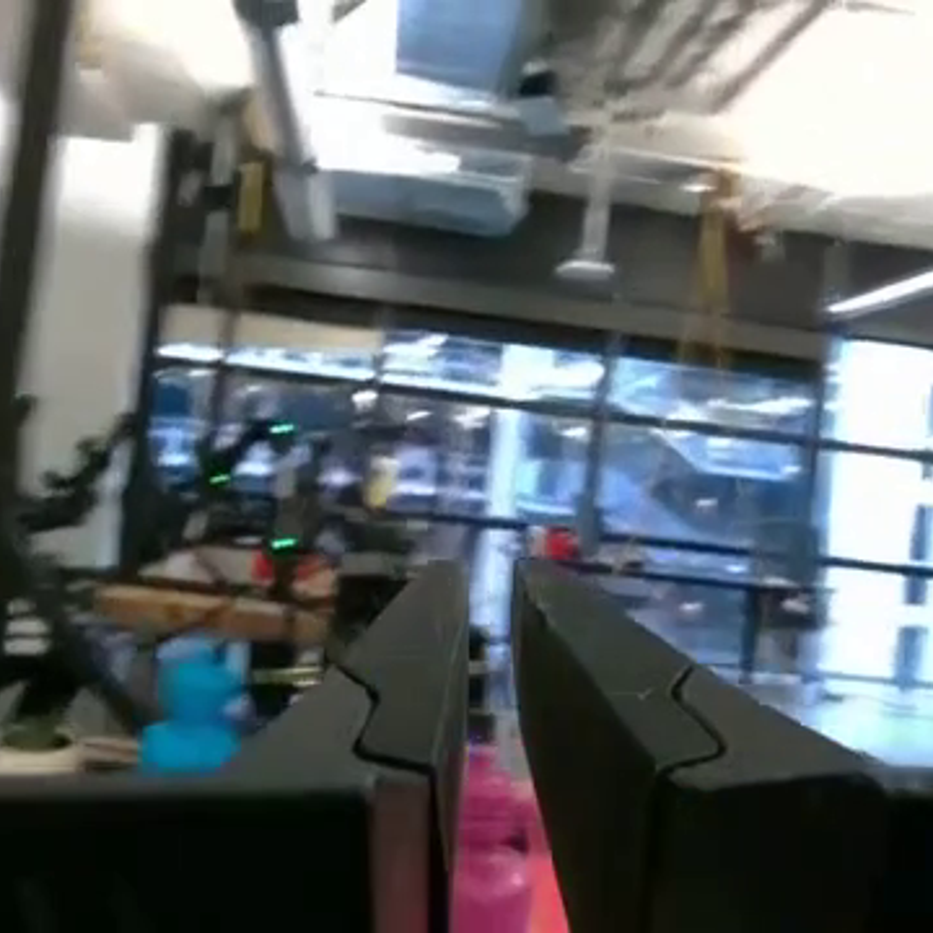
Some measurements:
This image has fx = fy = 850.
**How far is it from the fingertips to the purple bottle located at x=493, y=866 (cm)? A rough figure will do.**
roughly 38 centimetres

